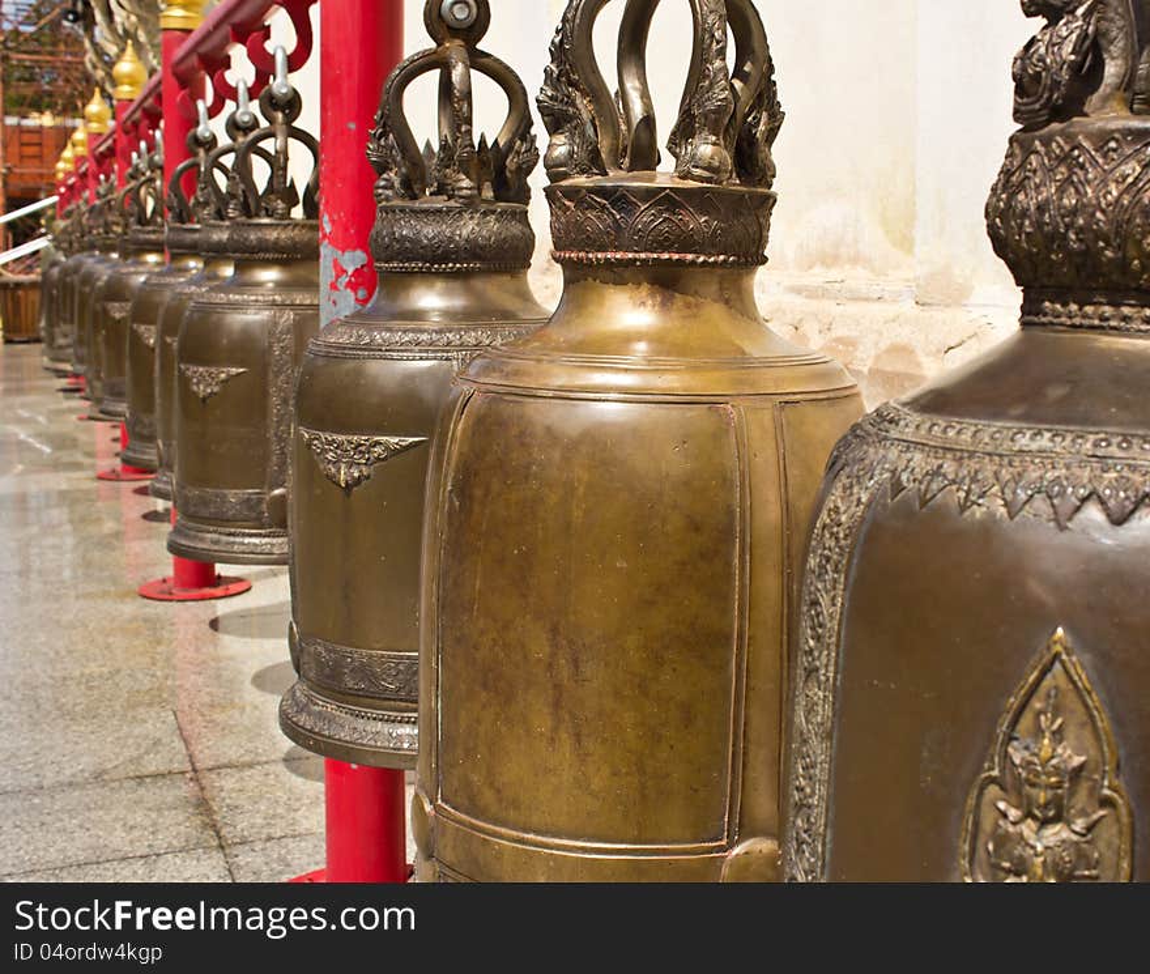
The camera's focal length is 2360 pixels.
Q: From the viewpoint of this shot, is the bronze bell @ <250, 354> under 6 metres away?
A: Yes
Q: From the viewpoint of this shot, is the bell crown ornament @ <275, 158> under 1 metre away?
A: No
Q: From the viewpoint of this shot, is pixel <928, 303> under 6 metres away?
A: Yes
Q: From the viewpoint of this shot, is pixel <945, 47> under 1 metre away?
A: No
